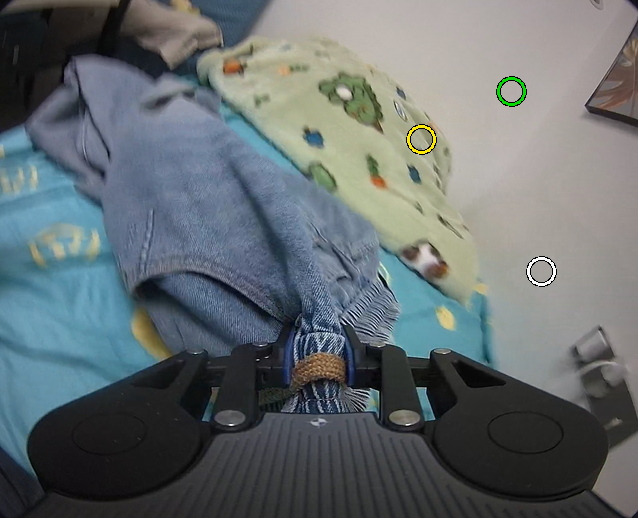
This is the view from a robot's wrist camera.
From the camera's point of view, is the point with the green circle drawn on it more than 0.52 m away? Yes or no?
Yes.

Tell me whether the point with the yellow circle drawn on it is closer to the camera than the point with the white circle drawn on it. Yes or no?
No.

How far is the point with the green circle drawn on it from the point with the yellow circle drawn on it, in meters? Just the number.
0.581

